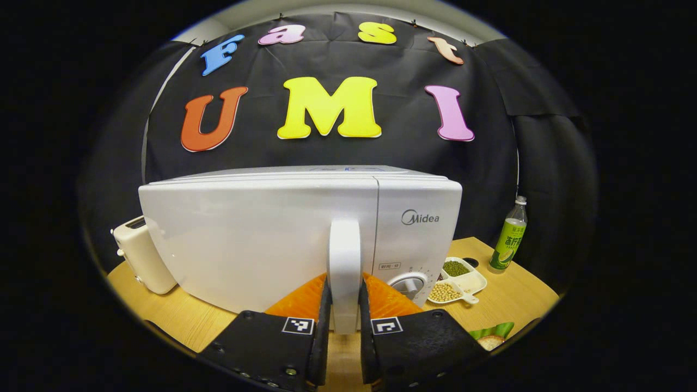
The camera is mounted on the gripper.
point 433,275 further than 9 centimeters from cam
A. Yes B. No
A. Yes
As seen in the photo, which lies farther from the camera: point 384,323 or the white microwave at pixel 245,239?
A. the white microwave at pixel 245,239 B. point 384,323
A. the white microwave at pixel 245,239
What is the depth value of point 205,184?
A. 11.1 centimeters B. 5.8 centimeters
A. 11.1 centimeters
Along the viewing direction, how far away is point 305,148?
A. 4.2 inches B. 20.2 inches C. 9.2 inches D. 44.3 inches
B. 20.2 inches
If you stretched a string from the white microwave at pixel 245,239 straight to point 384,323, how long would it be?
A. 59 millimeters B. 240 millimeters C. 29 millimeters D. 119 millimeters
D. 119 millimeters
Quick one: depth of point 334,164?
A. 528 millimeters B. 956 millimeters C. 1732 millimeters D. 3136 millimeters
A. 528 millimeters
